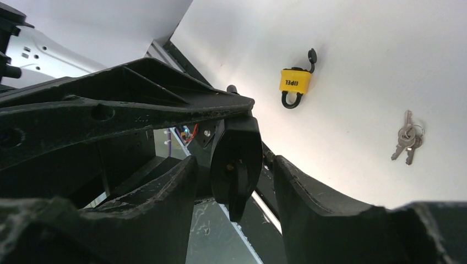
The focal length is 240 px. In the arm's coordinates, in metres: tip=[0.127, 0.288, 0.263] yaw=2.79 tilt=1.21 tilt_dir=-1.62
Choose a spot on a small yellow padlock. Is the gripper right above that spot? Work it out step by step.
Small yellow padlock: at (296, 79)
Where the gripper would land: (234, 160)
Gap right in the picture: about -0.049 m, after correcting for the viewing angle (in raw pixels, the point is right of the landing spot)
Gap up in the picture: about 0.152 m
Picture right, in the arm's axes = (cos(yaw), sin(yaw)) = (cos(2.79), sin(2.79)) = (-0.939, 0.344)
Picture up, in the arm's axes = (-sin(yaw), cos(yaw)) = (-0.344, -0.939)
Move = gap right * picture right + gap up * picture up = -0.049 * (-0.939, 0.344) + 0.152 * (-0.344, -0.939) = (-0.006, -0.160) m
Goal = tip + move = (0.127, 0.288) + (-0.006, -0.160) = (0.121, 0.128) m
Distance to move = sqrt((-0.006)^2 + (-0.160)^2) = 0.160 m
Lined up (within 0.02 m)? 0.160 >= 0.02, so no
